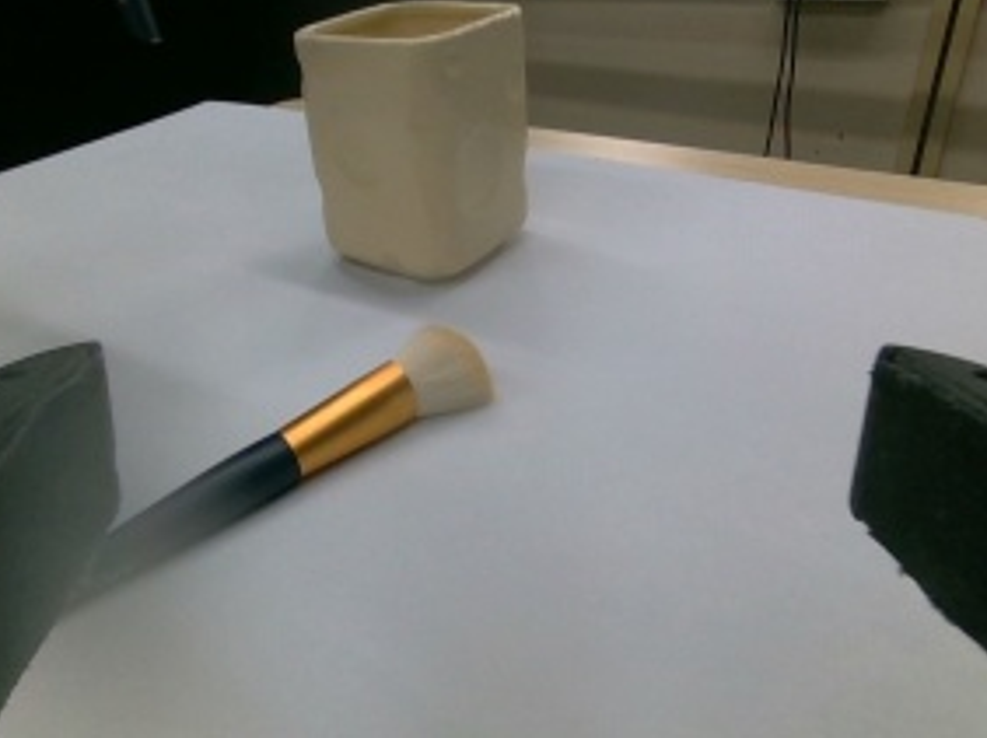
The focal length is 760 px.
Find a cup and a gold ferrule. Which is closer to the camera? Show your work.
Cup: at (411, 64), depth ≈ 29.1 cm
Gold ferrule: at (369, 410), depth ≈ 24.9 cm
Comparison: 24.9 < 29.1
Answer: gold ferrule
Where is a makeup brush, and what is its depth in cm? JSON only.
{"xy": [432, 379], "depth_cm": 25.7}
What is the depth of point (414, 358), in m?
0.260
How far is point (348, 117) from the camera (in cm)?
32.0
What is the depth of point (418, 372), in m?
0.257
